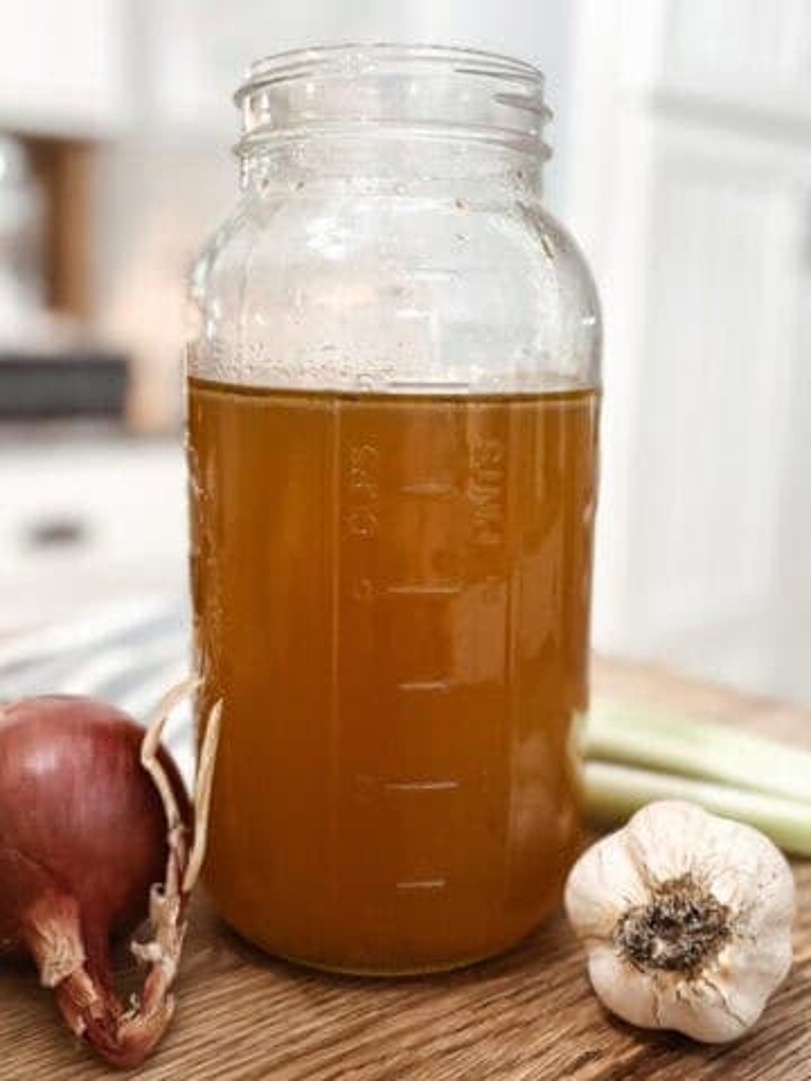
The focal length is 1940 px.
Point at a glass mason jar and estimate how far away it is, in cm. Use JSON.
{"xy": [393, 512], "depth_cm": 50.4}
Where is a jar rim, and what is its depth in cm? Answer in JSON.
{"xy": [384, 64], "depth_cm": 51.1}
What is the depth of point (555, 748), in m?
0.542
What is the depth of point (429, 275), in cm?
51.4
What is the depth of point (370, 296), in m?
0.515
